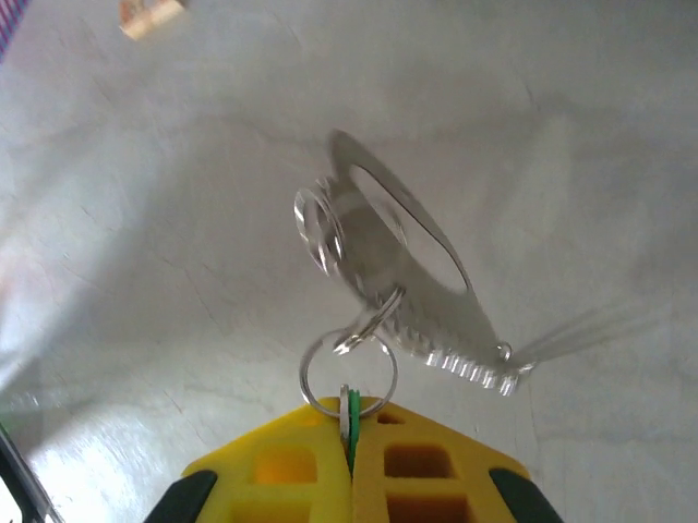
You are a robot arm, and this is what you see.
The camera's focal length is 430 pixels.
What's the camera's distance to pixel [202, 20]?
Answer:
Estimated at 346 millimeters.
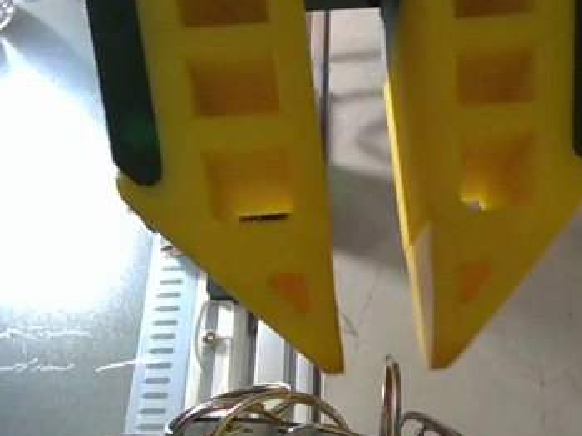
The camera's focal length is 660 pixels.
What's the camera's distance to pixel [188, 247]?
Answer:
Estimated at 89 millimeters.
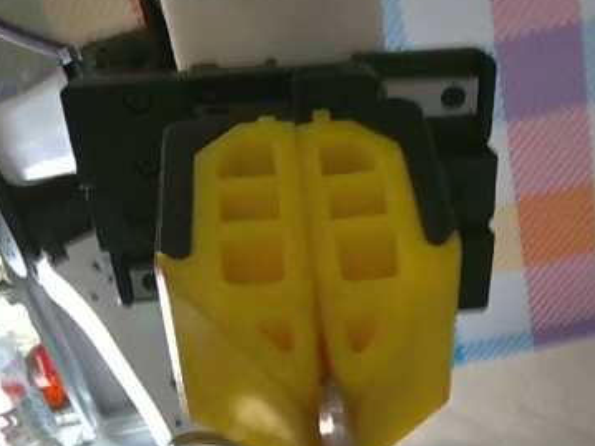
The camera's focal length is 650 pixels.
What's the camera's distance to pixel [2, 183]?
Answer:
Estimated at 438 millimeters.
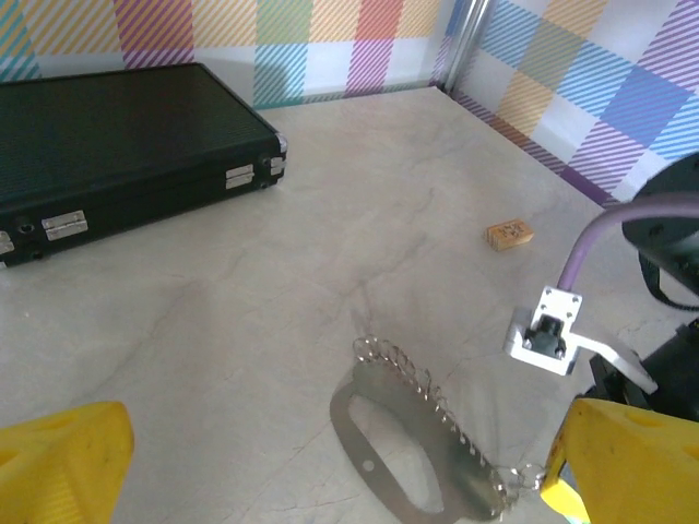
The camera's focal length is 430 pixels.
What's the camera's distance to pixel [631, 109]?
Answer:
Estimated at 647 millimeters.
